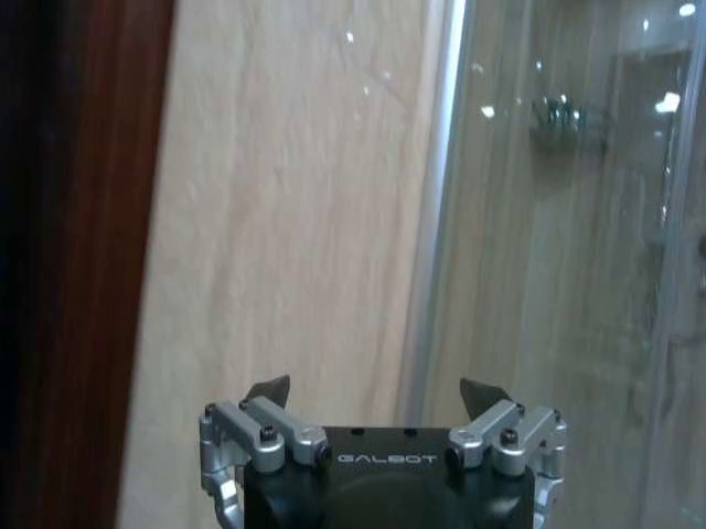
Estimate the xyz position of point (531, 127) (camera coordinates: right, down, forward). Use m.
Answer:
(0.305, -0.186, 0.633)

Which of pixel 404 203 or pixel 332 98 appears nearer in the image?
pixel 332 98

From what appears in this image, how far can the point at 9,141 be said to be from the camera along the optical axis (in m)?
0.325

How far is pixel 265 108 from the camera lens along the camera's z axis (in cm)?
43.2

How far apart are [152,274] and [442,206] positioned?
0.503 metres

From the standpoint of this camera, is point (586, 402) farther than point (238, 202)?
Yes

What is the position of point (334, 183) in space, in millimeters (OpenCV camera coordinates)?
(-35, -91, 521)

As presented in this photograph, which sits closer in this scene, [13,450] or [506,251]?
[13,450]

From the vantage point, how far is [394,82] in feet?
1.957

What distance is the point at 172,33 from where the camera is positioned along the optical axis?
0.333 metres

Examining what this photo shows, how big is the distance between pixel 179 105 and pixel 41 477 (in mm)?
275

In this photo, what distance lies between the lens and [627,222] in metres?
0.536

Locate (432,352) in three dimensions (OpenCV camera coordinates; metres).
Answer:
(0.141, 0.121, 0.682)

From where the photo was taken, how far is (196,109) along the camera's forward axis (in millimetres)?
375

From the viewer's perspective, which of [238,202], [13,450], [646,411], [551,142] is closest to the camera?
[13,450]

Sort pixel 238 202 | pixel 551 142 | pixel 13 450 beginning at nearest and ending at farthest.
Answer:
1. pixel 13 450
2. pixel 238 202
3. pixel 551 142

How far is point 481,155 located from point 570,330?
279 mm

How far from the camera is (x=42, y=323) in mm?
296

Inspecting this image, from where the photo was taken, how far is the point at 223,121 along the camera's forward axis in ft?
1.300

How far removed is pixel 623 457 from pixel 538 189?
332mm

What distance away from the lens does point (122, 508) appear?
0.352 meters

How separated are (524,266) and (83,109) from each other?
0.612 meters

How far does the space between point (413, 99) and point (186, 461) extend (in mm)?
538
